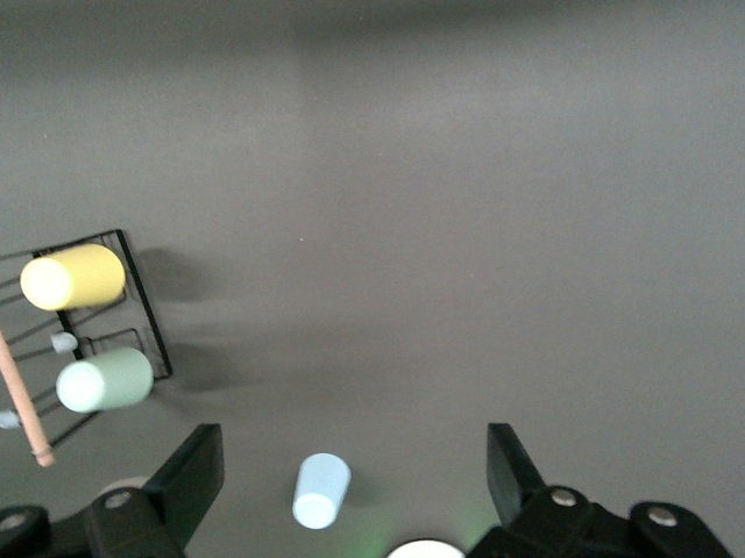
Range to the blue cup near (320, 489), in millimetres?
Approx. 611 millimetres.
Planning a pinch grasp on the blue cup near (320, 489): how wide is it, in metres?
Approx. 0.074 metres.
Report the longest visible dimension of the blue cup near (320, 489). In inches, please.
Approx. 4.2 inches.
